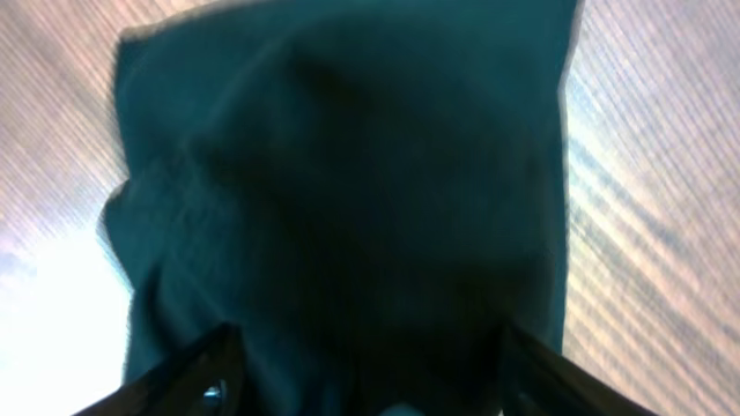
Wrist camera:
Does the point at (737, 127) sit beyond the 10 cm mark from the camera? Yes
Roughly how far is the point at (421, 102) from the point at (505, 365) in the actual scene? Approx. 11.4 cm
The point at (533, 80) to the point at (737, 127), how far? Approx. 10.5 cm
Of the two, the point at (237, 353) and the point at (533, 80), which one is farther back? The point at (533, 80)
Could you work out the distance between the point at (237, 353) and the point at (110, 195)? Approx. 15.3 cm
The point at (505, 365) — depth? Approx. 8.6 cm
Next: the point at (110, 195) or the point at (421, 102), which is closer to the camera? The point at (421, 102)
